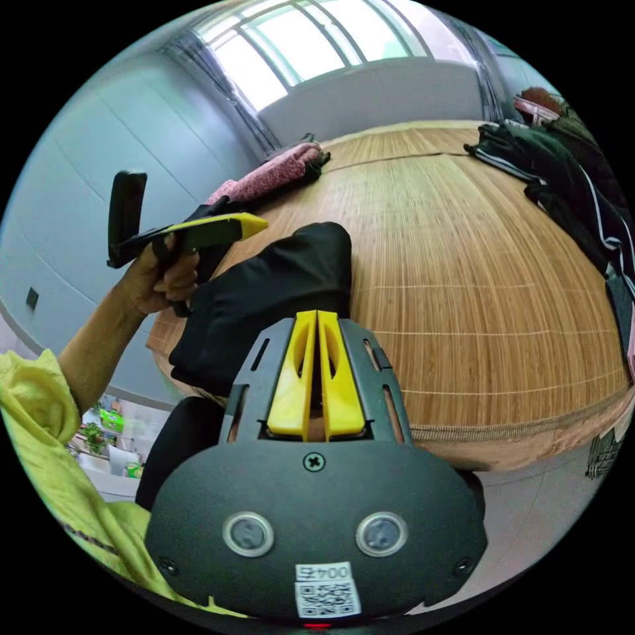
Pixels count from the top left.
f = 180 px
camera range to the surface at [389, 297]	237 millimetres.
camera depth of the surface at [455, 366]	164 millimetres.
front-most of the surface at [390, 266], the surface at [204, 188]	The surface at [390, 266].
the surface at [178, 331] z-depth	469 millimetres.
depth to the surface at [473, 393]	142 millimetres.
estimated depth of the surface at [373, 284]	258 millimetres.
